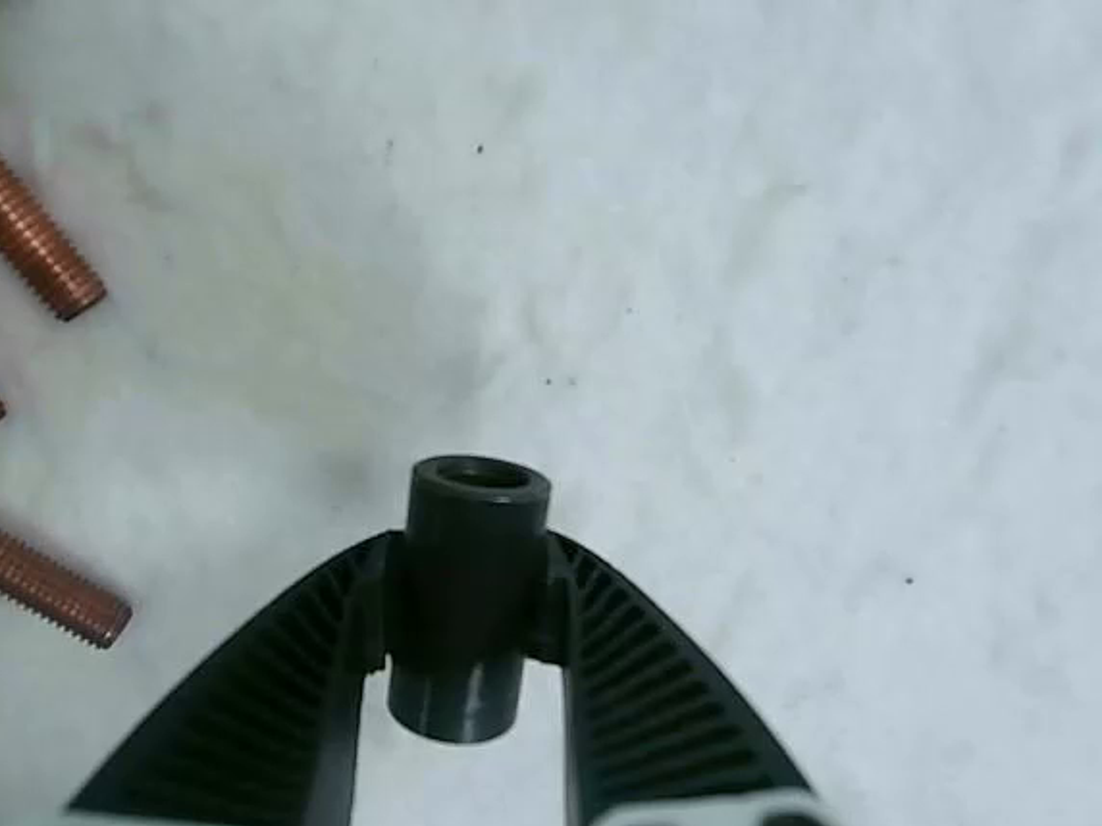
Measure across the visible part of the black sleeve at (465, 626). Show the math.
Physical span ≈ 4.3 cm
Endpoints: (459, 744), (474, 457)
Span in pixels = √((474 - 459)² + (744 - 457)²) = 287 px
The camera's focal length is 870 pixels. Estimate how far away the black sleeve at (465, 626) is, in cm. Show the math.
Depth = focal length · physical span / span in pixels = 870 · 4.3 / 287 = 13.0 cm
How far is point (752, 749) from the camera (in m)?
0.089
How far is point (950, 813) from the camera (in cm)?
17.6
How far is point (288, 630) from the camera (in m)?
0.107
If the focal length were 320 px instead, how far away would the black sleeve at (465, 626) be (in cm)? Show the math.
Depth = focal length · physical span / span in pixels = 320 · 4.3 / 287 = 4.8 cm
